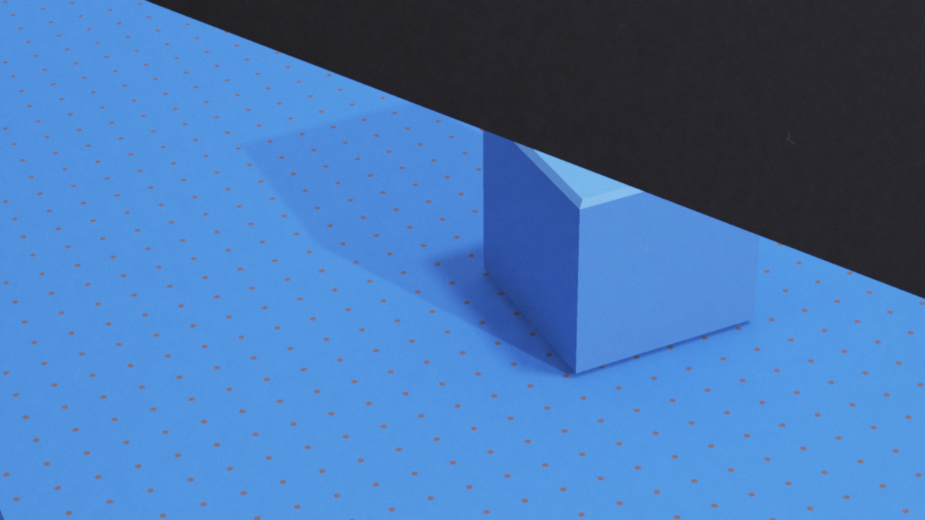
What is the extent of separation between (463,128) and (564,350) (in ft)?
0.36

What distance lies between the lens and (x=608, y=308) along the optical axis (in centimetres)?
52.0

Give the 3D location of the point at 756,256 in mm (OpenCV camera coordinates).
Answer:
(69, -1, 533)

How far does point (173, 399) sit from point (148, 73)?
15.4 centimetres

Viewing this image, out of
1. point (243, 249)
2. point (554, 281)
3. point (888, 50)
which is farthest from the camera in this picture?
point (243, 249)

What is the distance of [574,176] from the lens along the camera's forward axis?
0.51m

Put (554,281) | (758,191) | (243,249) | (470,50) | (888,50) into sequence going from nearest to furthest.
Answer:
(888,50) < (758,191) < (470,50) < (554,281) < (243,249)

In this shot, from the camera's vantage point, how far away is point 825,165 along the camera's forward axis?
0.30 meters

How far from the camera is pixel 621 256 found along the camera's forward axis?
0.51 meters

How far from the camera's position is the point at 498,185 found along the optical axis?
1.771ft

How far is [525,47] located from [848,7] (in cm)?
5.4

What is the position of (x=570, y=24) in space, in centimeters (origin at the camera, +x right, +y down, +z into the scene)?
(1.5, -3.3, 31.5)

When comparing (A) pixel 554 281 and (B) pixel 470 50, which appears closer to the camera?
(B) pixel 470 50

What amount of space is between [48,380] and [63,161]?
0.10 m

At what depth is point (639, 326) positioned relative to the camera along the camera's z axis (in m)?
0.53

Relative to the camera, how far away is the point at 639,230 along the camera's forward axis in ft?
1.68

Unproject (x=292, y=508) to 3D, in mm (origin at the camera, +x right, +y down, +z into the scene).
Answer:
(-37, 53, 490)

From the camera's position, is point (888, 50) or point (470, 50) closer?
point (888, 50)

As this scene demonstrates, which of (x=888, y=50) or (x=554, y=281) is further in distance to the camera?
(x=554, y=281)

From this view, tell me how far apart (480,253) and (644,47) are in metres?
0.26

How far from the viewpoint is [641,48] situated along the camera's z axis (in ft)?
1.01

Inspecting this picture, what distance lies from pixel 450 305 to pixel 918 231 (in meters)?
0.27

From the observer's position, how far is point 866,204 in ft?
0.97
